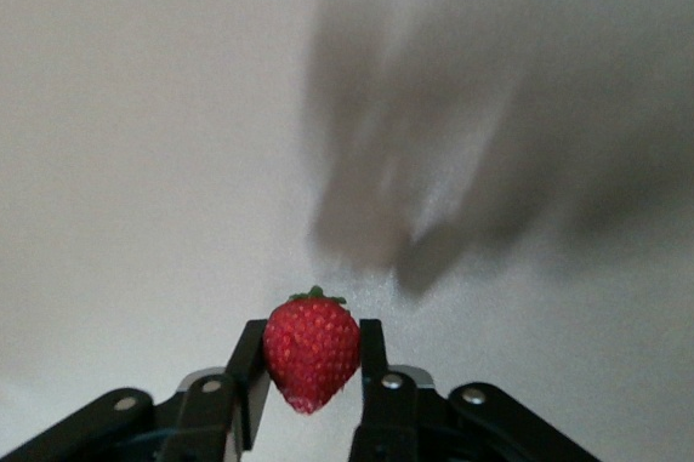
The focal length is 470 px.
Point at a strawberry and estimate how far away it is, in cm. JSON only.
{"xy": [311, 334], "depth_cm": 13.9}
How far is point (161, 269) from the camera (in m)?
0.219
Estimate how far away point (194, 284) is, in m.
0.214
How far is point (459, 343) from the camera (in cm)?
17.4
